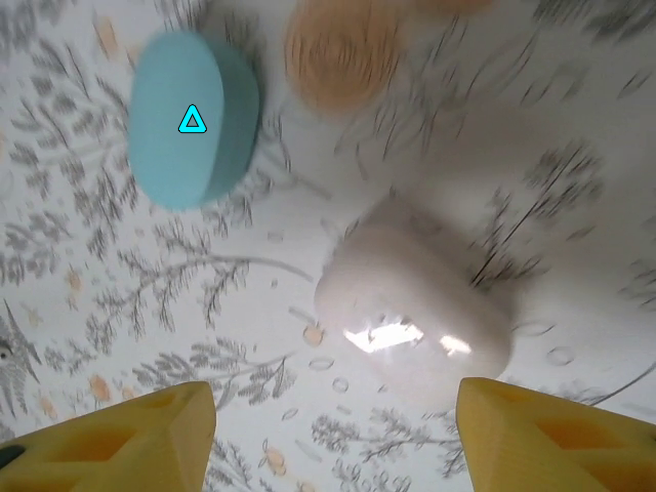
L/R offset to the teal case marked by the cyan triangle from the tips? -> Left 4.4 centimeters
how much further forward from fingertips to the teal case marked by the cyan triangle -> Approximately 6.1 centimeters
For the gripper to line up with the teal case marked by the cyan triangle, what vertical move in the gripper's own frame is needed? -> Up 5.5 centimeters
